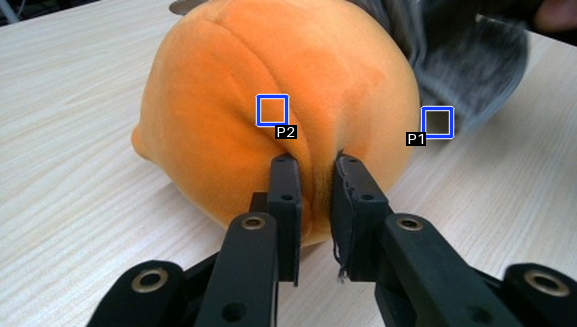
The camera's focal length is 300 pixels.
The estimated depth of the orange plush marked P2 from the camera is 0.092 m.
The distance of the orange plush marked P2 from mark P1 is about 0.186 m.
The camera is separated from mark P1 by 0.231 m.
